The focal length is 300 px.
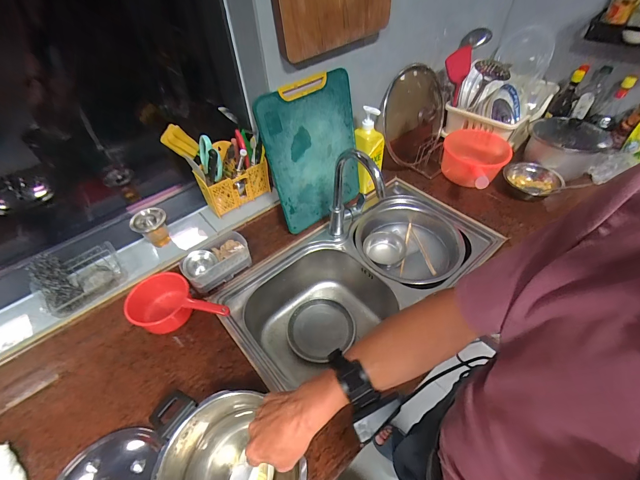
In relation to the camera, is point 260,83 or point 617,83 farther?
point 617,83

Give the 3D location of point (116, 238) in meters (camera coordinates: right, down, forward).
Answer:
(-0.554, -0.003, 0.820)

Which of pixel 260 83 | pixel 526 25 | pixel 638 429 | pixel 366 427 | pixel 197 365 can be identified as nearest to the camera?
pixel 638 429

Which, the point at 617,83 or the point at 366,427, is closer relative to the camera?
the point at 366,427

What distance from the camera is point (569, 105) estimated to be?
1.076 metres

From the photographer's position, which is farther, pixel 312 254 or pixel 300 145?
pixel 312 254

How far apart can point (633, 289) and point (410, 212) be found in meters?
0.839

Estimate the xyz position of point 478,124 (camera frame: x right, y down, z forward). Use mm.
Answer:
(560, -408, 1063)

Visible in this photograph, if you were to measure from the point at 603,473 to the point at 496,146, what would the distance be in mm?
1079

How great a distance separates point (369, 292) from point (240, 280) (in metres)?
0.447

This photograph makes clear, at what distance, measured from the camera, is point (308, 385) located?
15.78 inches

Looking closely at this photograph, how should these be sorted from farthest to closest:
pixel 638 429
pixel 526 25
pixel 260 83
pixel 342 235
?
pixel 526 25, pixel 342 235, pixel 260 83, pixel 638 429

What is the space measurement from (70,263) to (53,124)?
0.799 metres

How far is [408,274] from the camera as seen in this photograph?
3.013 ft

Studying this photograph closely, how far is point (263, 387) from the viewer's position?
2.089 ft

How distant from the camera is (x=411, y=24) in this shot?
900 mm

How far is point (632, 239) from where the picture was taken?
0.209 metres

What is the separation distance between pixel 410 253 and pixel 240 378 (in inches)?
23.97

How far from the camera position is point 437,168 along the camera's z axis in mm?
1109

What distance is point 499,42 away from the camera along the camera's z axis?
3.893 feet

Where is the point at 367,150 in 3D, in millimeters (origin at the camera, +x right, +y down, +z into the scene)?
(145, -273, 916)

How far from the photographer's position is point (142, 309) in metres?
0.759

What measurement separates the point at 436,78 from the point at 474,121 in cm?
20.2
